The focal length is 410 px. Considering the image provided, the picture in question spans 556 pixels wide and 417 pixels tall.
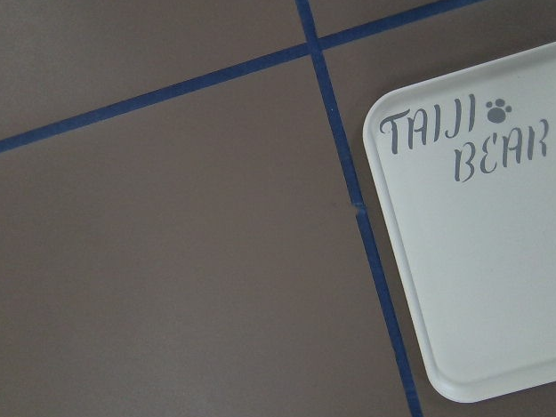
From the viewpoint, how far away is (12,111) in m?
0.346

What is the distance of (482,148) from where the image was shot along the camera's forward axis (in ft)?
1.093

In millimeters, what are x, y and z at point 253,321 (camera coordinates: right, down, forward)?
(-21, 98, 357)

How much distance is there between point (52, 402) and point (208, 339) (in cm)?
15.7

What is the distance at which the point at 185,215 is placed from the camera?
35.0 cm

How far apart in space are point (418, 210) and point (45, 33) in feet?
1.111

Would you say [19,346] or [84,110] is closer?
[84,110]

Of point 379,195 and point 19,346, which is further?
point 19,346

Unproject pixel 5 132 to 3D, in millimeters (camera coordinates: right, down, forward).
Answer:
(-230, -65, 348)

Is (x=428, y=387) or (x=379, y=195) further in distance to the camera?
(x=428, y=387)

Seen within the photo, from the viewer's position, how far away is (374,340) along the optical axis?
0.354m

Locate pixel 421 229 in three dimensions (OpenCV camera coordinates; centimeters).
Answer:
(11.8, 1.8, 34.1)

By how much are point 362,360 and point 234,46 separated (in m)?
0.284

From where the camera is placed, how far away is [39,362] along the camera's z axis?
0.368 metres

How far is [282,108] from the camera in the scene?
0.338 m

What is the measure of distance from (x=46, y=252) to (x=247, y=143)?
19.9 centimetres

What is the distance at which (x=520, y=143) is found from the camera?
13.06 inches

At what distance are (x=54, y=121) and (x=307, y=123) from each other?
21.1 cm

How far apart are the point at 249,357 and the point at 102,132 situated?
23.0 cm

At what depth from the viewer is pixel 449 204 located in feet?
1.110

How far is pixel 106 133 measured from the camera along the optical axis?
345mm
